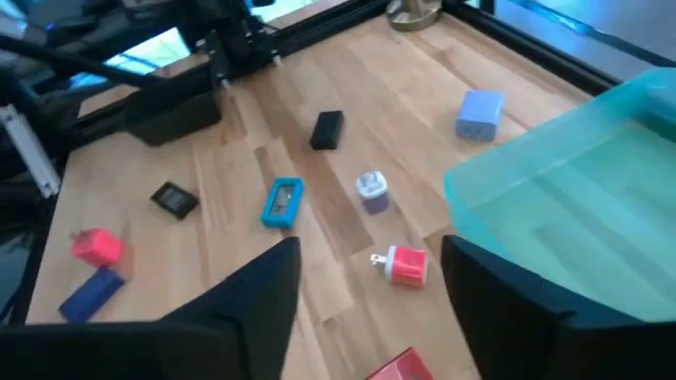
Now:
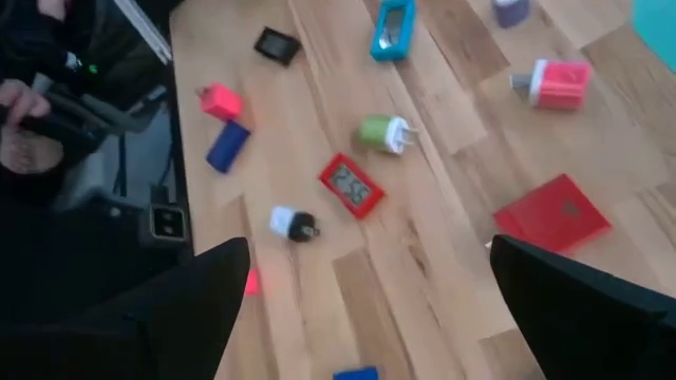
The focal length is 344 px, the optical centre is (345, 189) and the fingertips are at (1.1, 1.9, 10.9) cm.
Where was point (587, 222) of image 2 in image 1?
out of view
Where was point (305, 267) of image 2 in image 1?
out of view
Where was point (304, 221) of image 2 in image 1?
out of view
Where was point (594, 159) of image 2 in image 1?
[435, 333]
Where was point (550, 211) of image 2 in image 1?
out of view
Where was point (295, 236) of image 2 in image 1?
out of view
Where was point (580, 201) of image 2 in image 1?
[422, 372]
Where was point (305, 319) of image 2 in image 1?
out of view
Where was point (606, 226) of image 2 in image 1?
out of view
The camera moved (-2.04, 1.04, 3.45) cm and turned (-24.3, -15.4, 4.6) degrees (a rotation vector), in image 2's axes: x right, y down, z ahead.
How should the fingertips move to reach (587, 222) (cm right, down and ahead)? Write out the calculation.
Match in image 1: out of view, so can't triangulate
Estimated depth: about 22.1 cm
Right of the camera: about 15.8 cm
Down from the camera: about 2.2 cm
From the fingertips = (right, down, depth) - fingertips = (15.8, 2.2, 22.1) - (1.1, 1.9, 10.9) = (14.7, 0.3, 11.2) cm
Between the fingers? no
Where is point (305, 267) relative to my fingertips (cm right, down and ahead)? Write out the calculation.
Match in image 1: out of view, so can't triangulate
Estimated depth: about 34.5 cm
Right of the camera = (x - centre x) * depth / focal length = (305 - 345) * 34.5 / 344 = -4.0 cm
Down from the camera = (y - centre y) * depth / focal length = (267 - 189) * 34.5 / 344 = 7.8 cm
From the fingertips = (right, down, depth) - fingertips = (-4.0, 7.8, 34.5) - (1.1, 1.9, 10.9) = (-5.1, 5.9, 23.6) cm
Between the fingers? no
